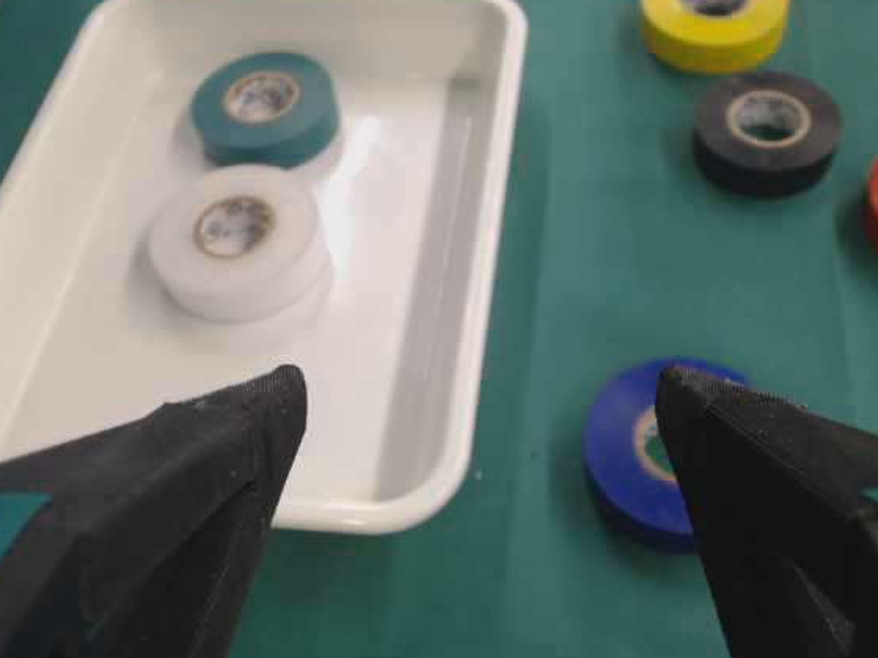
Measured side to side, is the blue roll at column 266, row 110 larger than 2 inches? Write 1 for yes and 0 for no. 1
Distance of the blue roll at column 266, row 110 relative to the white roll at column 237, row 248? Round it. Roughly 4 inches
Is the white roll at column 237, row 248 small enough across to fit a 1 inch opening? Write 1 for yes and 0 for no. 0
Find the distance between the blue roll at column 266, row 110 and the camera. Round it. Roughly 20 inches
